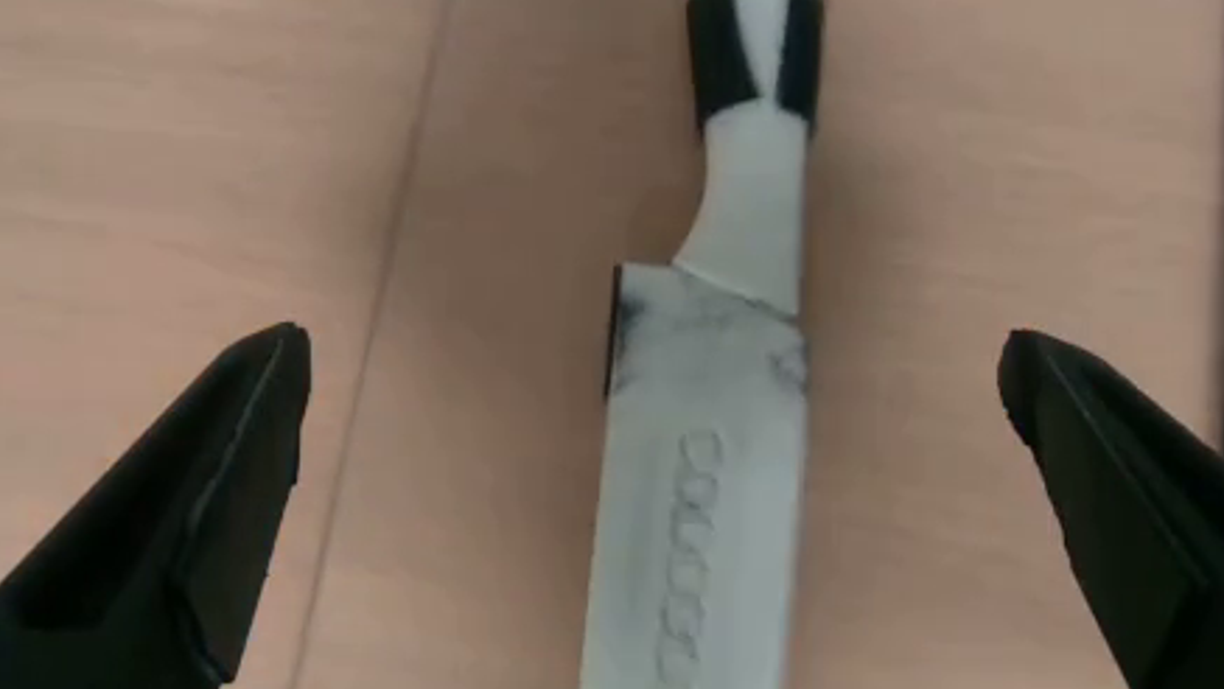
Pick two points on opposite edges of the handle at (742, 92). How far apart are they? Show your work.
Physical size ≈ 2.9 cm
Opposite edges: (696, 90), (816, 96)
Size in pixels = √((816 − 696)² + (96 − 90)²) = 120 px
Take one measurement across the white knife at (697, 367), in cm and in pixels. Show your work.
Physical size ≈ 4.6 cm
Opposite edges: (612, 359), (804, 377)
Size in pixels = √((804 − 612)² + (377 − 359)²) = 193 px
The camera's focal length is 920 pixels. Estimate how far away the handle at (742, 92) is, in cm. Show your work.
Distance from the camera = focal length × physical size ÷ size in pixels = 920 × 2.9 ÷ 120 = 22.2 cm
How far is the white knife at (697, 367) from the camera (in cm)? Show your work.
Distance from the camera = focal length × physical size ÷ size in pixels = 920 × 4.6 ÷ 193 = 21.9 cm
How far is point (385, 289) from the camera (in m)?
0.228
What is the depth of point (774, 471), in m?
0.208
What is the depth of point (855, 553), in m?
0.213
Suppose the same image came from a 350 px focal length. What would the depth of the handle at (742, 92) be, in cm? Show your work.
Distance from the camera = focal length × physical size ÷ size in pixels = 350 × 2.9 ÷ 120 = 8.5 cm
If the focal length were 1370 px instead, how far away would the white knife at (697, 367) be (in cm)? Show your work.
Distance from the camera = focal length × physical size ÷ size in pixels = 1370 × 4.6 ÷ 193 = 32.7 cm
